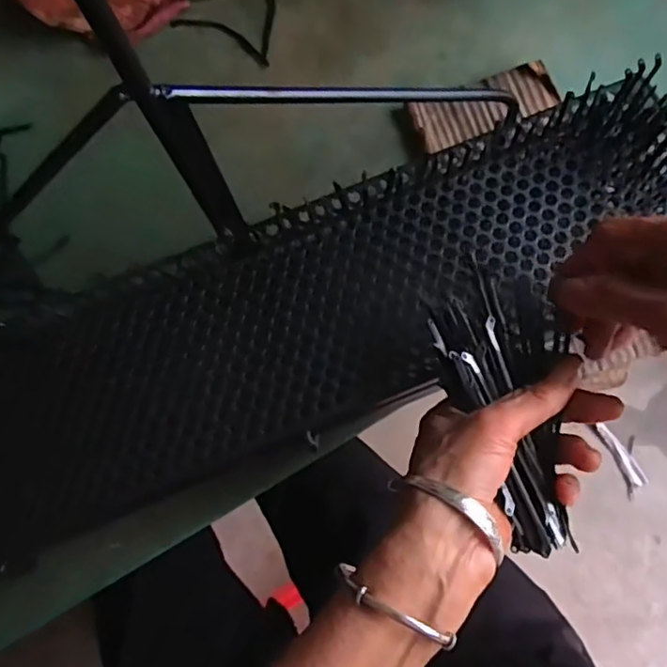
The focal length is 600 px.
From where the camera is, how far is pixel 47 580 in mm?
427

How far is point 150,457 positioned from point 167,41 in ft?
1.210

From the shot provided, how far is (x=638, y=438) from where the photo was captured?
39.26 inches

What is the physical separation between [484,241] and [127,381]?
0.790 ft

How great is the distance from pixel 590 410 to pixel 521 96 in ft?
0.979

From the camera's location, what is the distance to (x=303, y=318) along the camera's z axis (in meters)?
0.380

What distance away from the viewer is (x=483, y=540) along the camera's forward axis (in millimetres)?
275

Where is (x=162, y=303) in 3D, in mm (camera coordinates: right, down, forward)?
(-109, -19, 386)

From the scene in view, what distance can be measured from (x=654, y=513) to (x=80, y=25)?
3.366 ft

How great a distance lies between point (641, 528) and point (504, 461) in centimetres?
83.4

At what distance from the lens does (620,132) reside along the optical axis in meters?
0.386

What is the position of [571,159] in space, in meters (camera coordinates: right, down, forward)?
(0.157, -0.114, 0.393)

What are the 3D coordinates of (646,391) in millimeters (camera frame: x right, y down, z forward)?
(532, 98, 1014)

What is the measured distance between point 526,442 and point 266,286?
183 mm

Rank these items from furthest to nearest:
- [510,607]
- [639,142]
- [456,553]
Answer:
1. [510,607]
2. [639,142]
3. [456,553]

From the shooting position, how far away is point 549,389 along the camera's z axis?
30.8 centimetres

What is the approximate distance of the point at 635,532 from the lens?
96.2cm

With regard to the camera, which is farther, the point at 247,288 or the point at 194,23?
the point at 194,23

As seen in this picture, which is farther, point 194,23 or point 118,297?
point 194,23

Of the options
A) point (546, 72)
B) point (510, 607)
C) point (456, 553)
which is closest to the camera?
point (456, 553)

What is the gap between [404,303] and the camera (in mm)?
368

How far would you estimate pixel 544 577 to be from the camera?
95.5cm

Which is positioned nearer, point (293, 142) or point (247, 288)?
point (247, 288)
